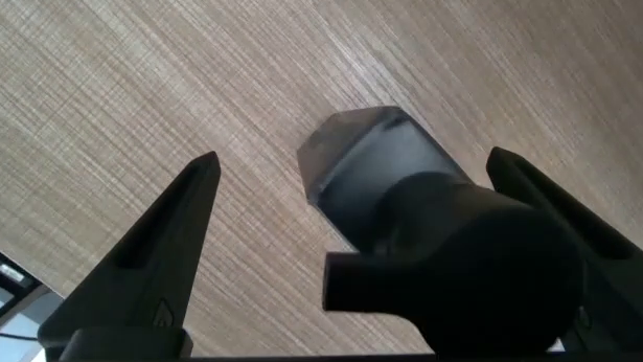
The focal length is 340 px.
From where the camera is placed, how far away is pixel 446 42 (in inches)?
7.16

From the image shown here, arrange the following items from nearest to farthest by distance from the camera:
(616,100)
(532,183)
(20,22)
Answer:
(532,183), (20,22), (616,100)

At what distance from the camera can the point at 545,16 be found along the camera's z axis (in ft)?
0.607

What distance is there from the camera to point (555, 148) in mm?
197

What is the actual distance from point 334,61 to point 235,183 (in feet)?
0.271

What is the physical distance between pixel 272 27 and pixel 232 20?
0.020 meters

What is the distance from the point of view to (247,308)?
0.194m

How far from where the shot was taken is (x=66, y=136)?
170 millimetres

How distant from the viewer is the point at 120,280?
7.3 cm

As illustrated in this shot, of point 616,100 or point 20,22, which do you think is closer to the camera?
point 20,22

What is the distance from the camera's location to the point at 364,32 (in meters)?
0.177

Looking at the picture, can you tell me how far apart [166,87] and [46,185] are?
0.079 m

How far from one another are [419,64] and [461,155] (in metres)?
0.056

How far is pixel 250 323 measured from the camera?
0.195 meters

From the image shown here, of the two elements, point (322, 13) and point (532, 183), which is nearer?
point (532, 183)

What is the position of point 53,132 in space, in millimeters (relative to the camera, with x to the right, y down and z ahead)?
(-133, -24, 169)

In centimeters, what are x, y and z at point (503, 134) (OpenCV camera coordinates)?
(10.4, -2.7, 19.3)
